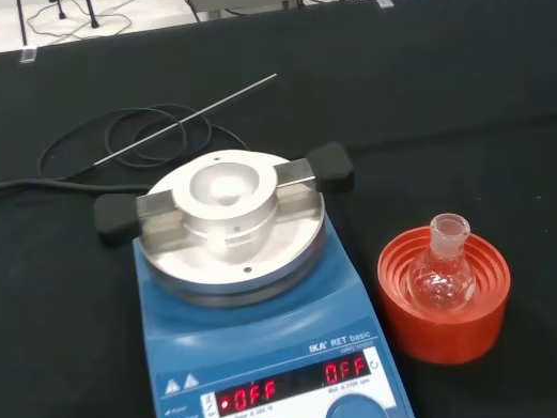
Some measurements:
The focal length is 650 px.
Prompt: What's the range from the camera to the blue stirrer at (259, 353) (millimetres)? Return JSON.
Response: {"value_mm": 440}

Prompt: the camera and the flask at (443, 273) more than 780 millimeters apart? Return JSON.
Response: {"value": false}

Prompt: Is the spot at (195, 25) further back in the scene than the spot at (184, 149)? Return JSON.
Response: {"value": true}

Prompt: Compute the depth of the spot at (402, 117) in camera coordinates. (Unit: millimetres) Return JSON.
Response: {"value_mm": 718}

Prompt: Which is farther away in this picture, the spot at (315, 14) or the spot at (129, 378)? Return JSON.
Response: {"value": "spot at (315, 14)"}

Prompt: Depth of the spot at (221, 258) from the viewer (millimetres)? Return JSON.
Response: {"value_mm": 459}

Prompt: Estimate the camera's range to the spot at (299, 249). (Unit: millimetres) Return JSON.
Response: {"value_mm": 460}

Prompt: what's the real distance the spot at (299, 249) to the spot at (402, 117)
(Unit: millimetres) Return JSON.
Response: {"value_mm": 313}

